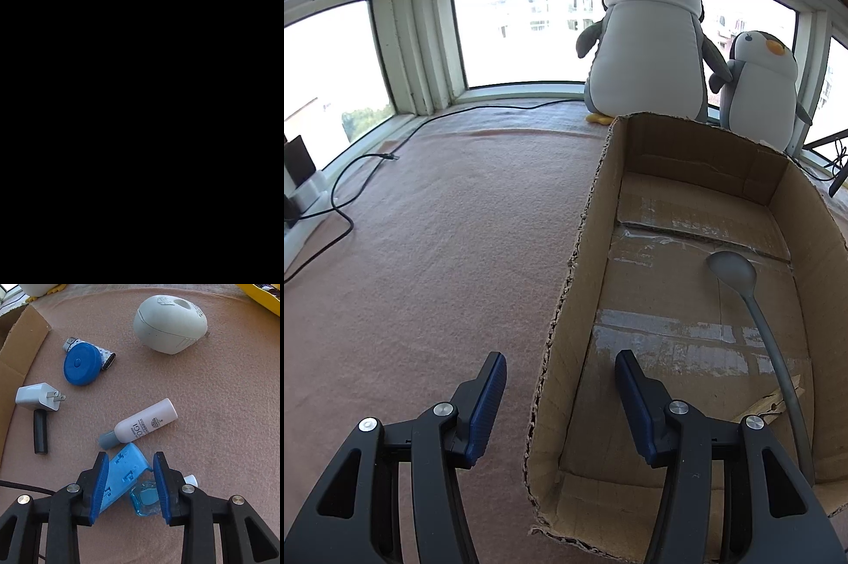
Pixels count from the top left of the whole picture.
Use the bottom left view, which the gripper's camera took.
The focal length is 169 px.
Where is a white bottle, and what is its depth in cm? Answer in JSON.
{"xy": [145, 424], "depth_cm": 13.9}
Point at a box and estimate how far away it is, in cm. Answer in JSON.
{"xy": [2, 376], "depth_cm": 17.0}
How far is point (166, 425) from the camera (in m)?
0.149
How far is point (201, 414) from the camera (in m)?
0.143
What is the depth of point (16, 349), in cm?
18.3
